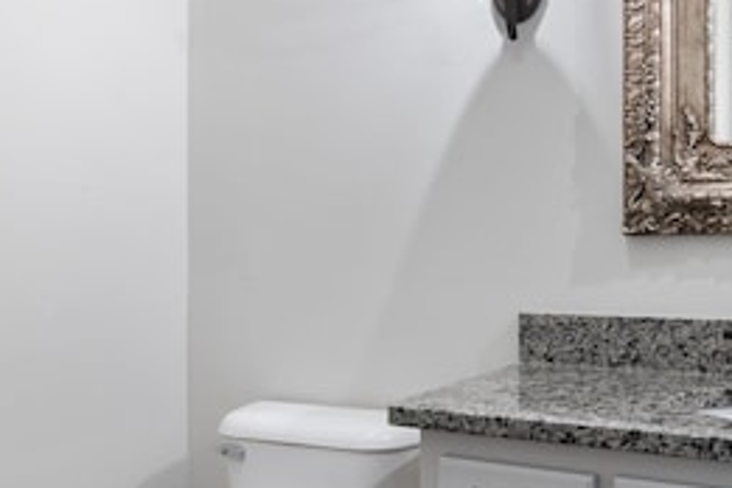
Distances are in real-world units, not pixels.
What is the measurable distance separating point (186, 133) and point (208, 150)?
3.3 inches

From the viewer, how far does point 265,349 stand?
2.04m

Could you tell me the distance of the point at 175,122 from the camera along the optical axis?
214cm

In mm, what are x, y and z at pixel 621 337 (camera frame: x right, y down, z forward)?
(489, 180, 1546)

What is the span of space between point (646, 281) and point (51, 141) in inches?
50.0

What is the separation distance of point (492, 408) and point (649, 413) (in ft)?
0.71

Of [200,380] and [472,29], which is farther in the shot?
[200,380]

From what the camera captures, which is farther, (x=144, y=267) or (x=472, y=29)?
(x=144, y=267)

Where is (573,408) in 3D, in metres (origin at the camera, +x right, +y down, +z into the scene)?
(0.29, 0.23, 1.14)

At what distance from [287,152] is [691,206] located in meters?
0.94

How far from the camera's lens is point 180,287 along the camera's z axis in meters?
2.16

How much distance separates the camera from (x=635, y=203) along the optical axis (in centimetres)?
154

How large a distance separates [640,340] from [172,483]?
1.24 meters

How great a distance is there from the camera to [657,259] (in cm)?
154

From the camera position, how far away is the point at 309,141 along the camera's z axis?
1970mm

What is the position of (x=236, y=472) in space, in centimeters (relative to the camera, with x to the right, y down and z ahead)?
(-26, 48, 178)

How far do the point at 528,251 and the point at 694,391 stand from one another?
47 cm

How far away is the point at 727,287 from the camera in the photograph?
1.47m

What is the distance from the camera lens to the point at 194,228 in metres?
2.16

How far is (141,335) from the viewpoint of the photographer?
2.06 meters
